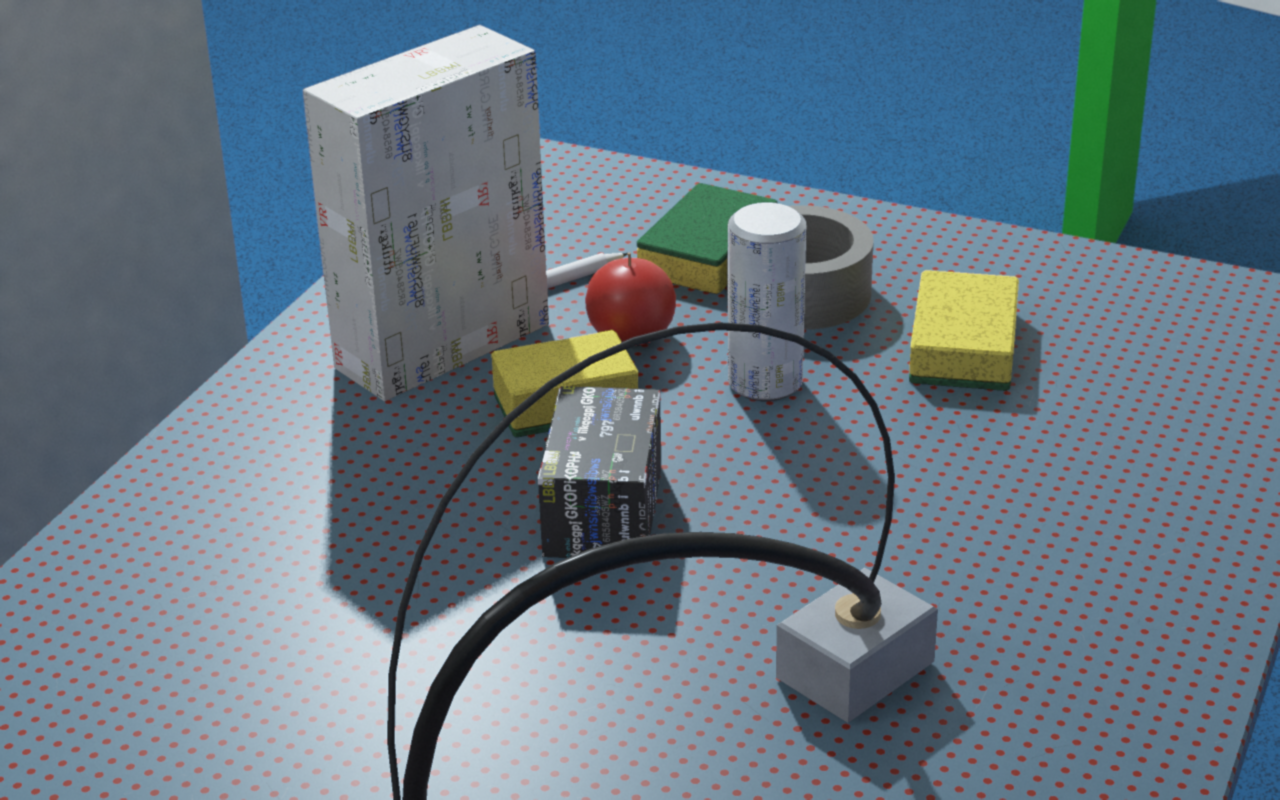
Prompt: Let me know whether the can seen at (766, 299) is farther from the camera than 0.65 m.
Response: yes

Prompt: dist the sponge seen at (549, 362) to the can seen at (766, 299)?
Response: 0.16 m

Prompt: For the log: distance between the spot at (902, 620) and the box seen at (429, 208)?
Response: 0.46 m

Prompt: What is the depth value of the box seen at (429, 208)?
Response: 1.53 m

